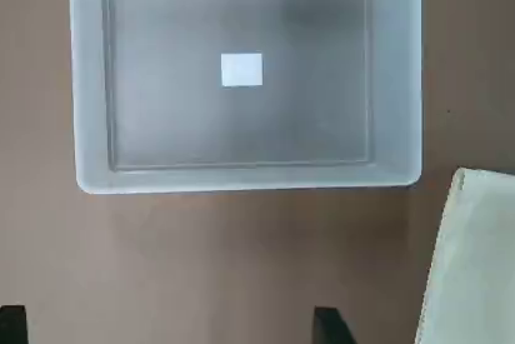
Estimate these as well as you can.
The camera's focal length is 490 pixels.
Going by the photo, to move the box at (86, 63) to where the small white label is, would you go right or left? -> right
Is the small white label over 4 inches across? -> no
